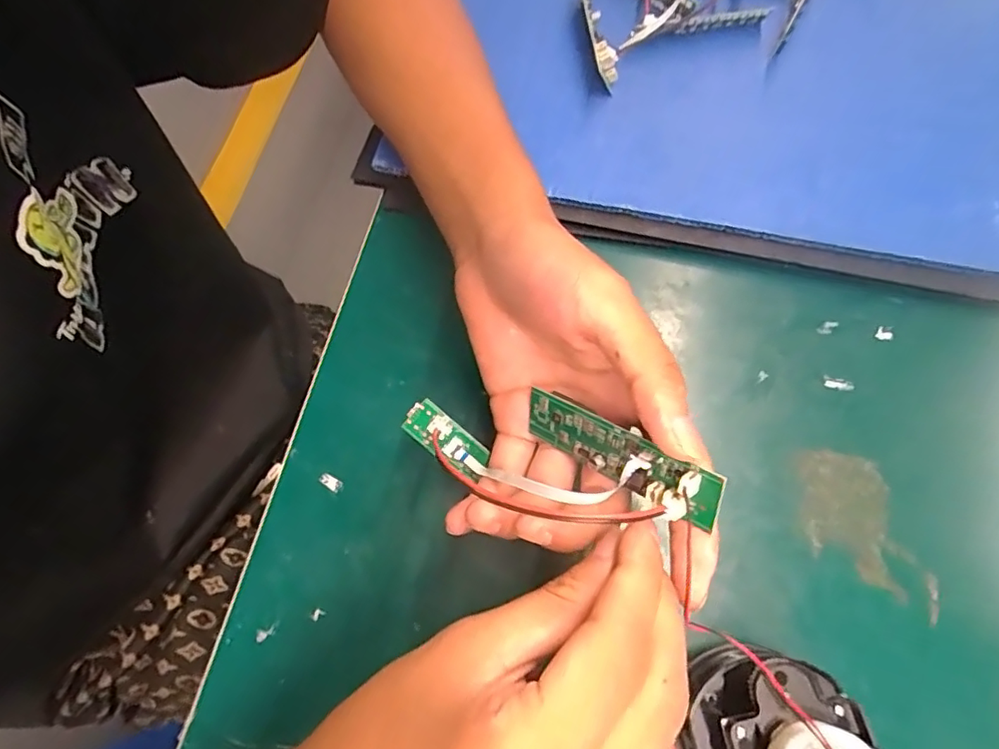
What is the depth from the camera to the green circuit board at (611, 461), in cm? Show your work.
Edge pixels: (528, 412), (719, 508)
Real size across the line of sight ≈ 7.7 cm
Apparent size = √((719 − 528)² + (508 − 412)²) = 214 px
Focal length ≈ 570 px
Distance from the camera = focal length × real size / apparent size = 570 × 7.7 / 214 = 20.5 cm
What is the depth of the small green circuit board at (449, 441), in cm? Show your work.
Edge pixels: (409, 408), (483, 471)
Real size across the line of sight ≈ 4.2 cm
Apparent size = √((483 − 409)² + (471 − 408)²) = 97 px
Distance from the camera = focal length × real size / apparent size = 570 × 4.2 / 97 = 24.7 cm
